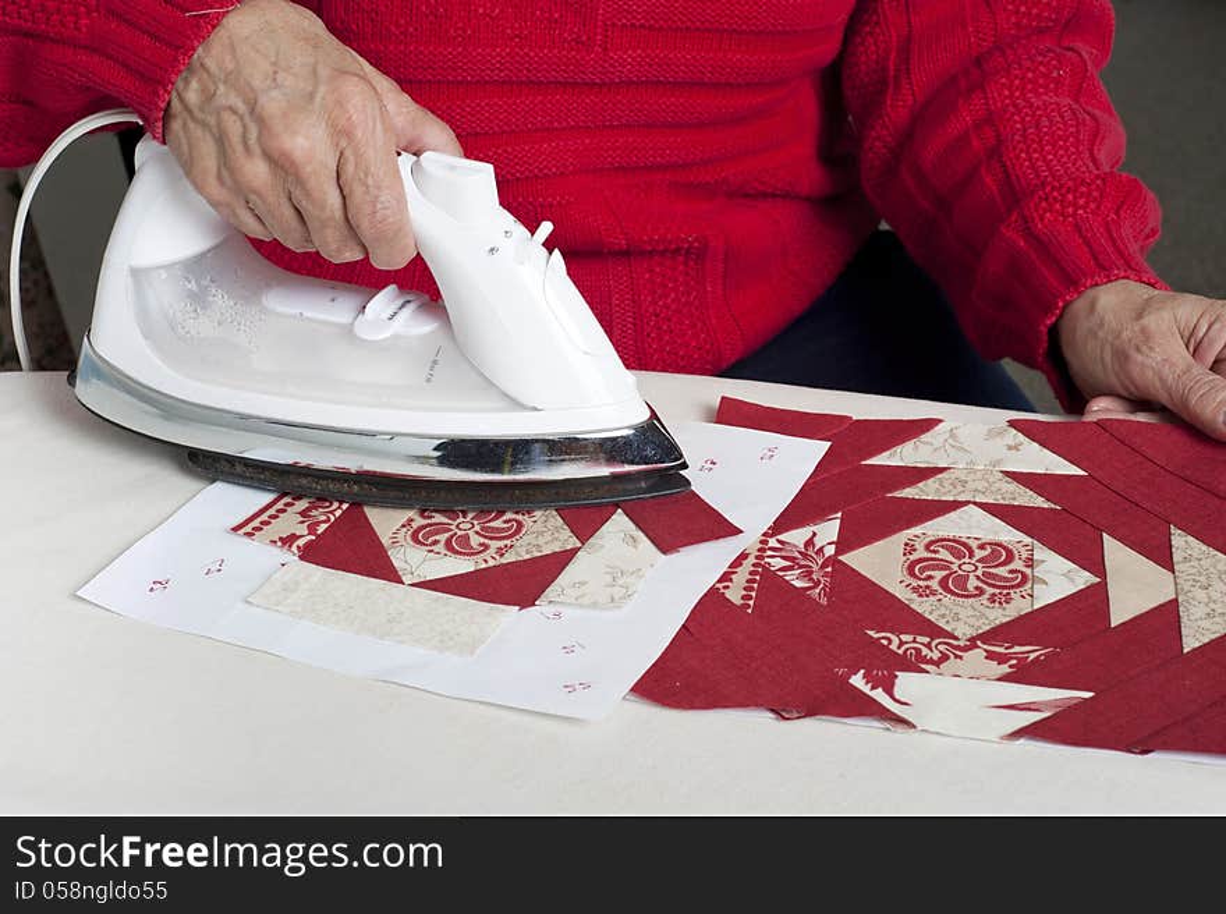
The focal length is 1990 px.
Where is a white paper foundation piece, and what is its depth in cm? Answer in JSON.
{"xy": [520, 645], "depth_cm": 74.7}
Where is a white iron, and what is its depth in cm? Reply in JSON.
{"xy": [371, 357], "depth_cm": 86.0}
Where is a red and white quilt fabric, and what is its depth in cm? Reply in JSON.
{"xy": [492, 546], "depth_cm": 80.9}
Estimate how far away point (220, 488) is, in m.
0.860
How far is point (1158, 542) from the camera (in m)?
0.798
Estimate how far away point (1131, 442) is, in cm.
86.3
